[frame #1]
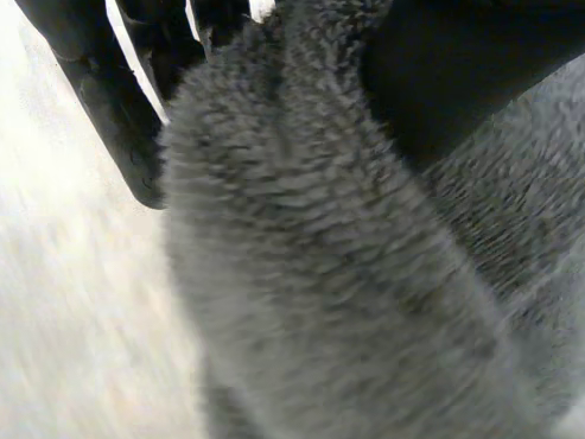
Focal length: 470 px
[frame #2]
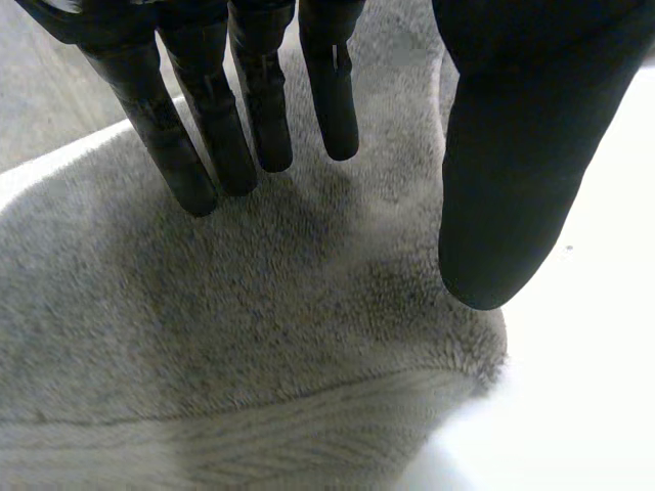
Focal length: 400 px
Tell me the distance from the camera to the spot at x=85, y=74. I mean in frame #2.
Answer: 0.593m
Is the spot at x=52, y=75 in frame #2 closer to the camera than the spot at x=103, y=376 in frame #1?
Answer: no
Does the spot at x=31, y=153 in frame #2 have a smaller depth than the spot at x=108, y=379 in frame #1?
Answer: no
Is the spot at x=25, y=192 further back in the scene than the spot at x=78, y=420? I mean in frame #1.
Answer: yes
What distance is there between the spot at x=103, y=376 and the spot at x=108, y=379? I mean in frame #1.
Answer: 0.005m
